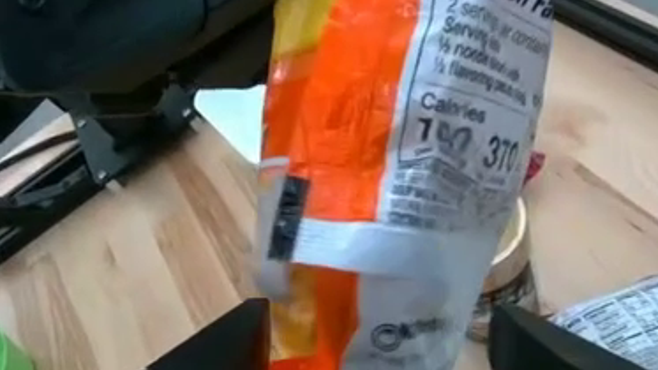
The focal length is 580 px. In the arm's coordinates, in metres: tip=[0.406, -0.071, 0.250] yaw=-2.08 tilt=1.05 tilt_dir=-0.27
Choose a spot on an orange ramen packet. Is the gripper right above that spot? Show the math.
Orange ramen packet: at (392, 173)
Where the gripper would land: (385, 327)
Error right in the picture ≈ 0.011 m
Error up in the picture ≈ 0.012 m
Picture right, in the arm's axes = (cos(yaw), sin(yaw)) = (cos(-2.08), sin(-2.08)) = (-0.487, -0.873)
Picture up, in the arm's axes = (-sin(yaw), cos(yaw)) = (0.873, -0.487)
Move = error right × picture right + error up × picture up = 0.011 × (-0.487, -0.873) + 0.012 × (0.873, -0.487) = (0.005, -0.015) m
New position = tip + move = (0.406, -0.071) + (0.005, -0.015) = (0.411, -0.086) m
Length of the move = √(0.005² + (-0.015)²) = 0.016 m
Lined up (within 0.02 m)? 0.016 < 0.02, so yes
